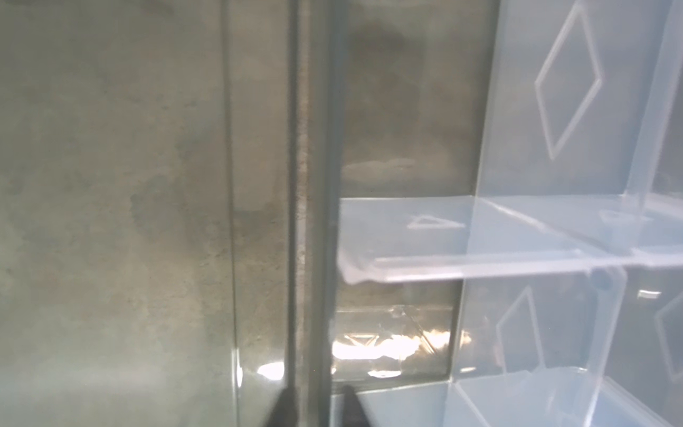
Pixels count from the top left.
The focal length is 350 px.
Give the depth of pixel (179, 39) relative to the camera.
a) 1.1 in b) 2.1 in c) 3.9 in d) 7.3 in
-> c
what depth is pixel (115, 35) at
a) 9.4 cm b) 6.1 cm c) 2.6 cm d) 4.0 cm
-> a
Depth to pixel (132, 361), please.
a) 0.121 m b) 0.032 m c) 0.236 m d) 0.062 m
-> a
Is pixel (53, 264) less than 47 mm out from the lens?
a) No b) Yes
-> a
